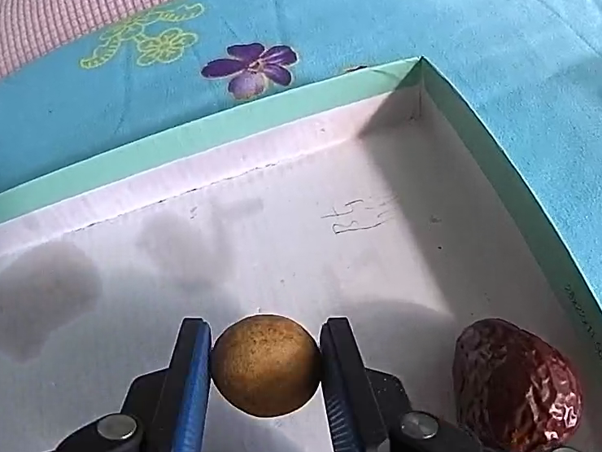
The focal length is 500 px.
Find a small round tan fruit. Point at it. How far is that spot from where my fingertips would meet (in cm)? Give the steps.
Where the fingertips would meet: at (264, 342), depth ≈ 12.9 cm
Small round tan fruit: at (265, 377), depth ≈ 11.0 cm
Ahead = object depth − fingertip depth = 11.0 − 12.9 = -1.9 cm
Right of the fingertips ≈ 0.0 cm
Down from the fingertips ≈ 0.3 cm
Total distance = √(ahead² + right² + down²) = √((-1.9)² + 0.0² + 0.3²) = 1.9 cm
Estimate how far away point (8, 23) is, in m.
0.371
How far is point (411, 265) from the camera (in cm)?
16.2
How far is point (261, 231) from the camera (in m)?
0.184
